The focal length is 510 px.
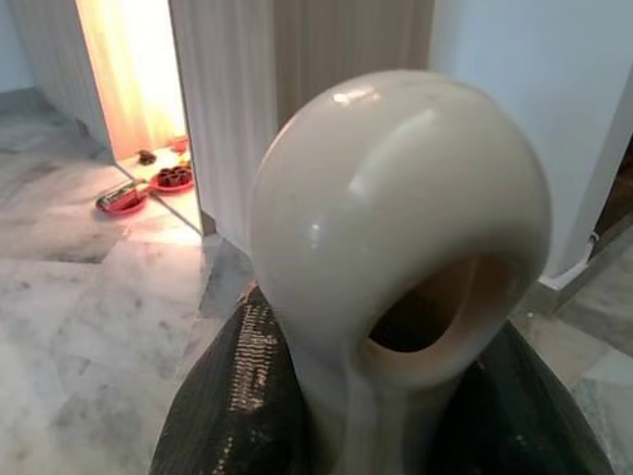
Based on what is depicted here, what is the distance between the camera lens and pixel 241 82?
3.538 feet

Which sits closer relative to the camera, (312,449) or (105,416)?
(312,449)

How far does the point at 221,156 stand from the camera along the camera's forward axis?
49.83 inches

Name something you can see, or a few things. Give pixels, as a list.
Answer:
- cream broom handle (396, 267)

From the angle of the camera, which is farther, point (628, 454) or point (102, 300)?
point (102, 300)

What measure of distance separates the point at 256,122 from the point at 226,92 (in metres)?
0.12

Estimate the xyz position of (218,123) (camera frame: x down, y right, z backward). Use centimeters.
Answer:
(-26.9, -23.1, -121.7)

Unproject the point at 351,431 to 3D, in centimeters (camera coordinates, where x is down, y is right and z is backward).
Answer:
(2.5, 0.4, -6.4)

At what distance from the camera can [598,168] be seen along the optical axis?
107.2 centimetres

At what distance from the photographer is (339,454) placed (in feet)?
0.23

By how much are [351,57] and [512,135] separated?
1.09m

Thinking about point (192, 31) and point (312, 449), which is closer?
point (312, 449)

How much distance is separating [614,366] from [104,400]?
1098 millimetres

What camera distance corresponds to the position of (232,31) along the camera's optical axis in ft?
3.40

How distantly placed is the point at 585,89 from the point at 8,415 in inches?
51.88

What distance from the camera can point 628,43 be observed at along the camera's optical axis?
93.2cm

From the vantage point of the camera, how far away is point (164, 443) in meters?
0.06

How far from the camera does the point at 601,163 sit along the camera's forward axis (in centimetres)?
106.7
